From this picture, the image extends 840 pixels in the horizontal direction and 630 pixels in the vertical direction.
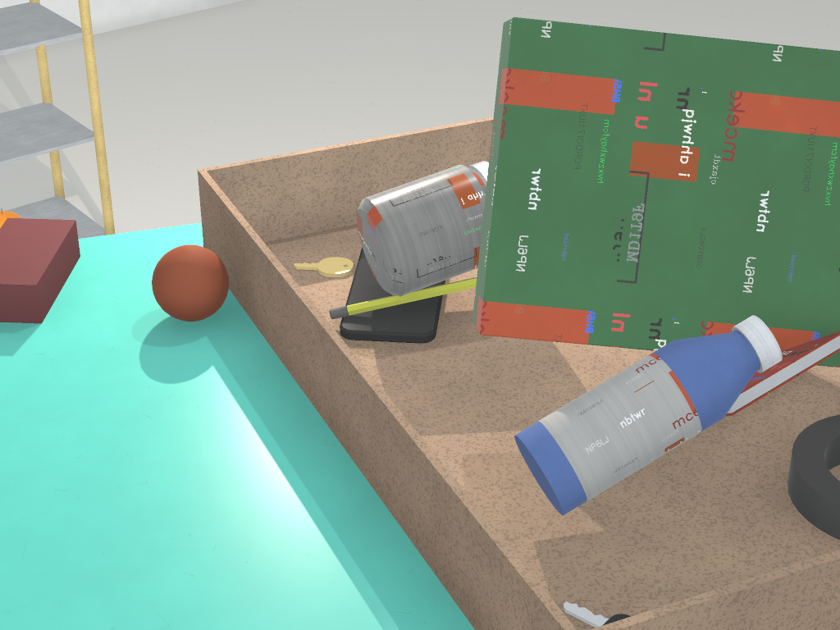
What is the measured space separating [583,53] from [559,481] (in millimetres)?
267

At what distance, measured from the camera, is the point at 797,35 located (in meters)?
3.765

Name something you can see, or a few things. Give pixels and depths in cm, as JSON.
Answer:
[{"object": "block", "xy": [34, 266], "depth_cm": 115.1}, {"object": "pencil", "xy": [403, 299], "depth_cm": 112.0}]

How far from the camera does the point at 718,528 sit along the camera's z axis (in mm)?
919

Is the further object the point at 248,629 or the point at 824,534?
the point at 824,534

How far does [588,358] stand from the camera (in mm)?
1090

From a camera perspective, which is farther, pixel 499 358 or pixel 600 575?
pixel 499 358

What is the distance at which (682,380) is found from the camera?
0.828m

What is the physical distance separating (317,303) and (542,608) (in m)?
0.458

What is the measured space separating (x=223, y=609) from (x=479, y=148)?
0.556 meters

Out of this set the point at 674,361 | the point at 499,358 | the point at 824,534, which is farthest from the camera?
the point at 499,358

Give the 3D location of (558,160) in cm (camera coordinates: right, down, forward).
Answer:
(8.4, -9.4, 92.8)

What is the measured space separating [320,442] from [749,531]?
0.921 feet

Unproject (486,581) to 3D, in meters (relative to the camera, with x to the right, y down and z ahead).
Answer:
(0.036, 0.142, 0.814)

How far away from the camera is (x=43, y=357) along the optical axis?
1.099 m

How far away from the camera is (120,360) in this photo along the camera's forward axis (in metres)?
1.095

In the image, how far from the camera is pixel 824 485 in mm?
917

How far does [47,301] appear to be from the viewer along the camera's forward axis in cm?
115.2
